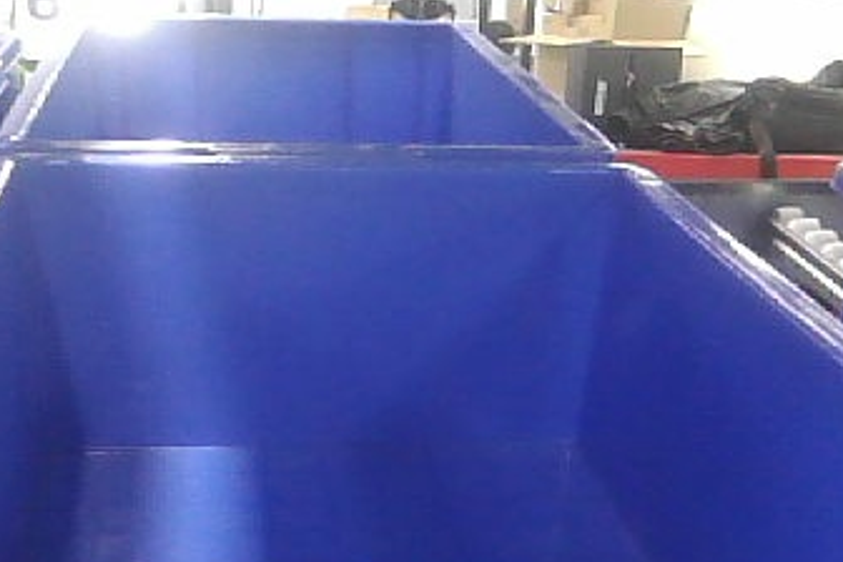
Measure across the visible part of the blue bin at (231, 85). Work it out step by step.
Actual size: about 34.6 cm
Endpoints: (31, 84), (541, 88)
Size in pixels = sqrt((541 - 31)^2 + (88 - 84)^2) = 510 px
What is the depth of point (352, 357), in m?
0.70
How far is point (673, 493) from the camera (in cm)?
59.0
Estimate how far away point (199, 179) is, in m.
0.66
